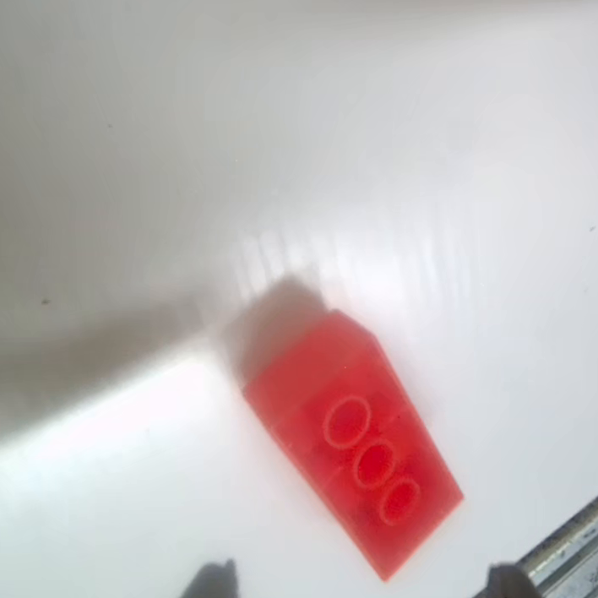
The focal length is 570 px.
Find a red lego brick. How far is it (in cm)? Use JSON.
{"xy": [328, 397], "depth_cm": 13.1}
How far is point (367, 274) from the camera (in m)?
0.15
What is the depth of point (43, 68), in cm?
10.5
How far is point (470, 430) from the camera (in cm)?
19.1
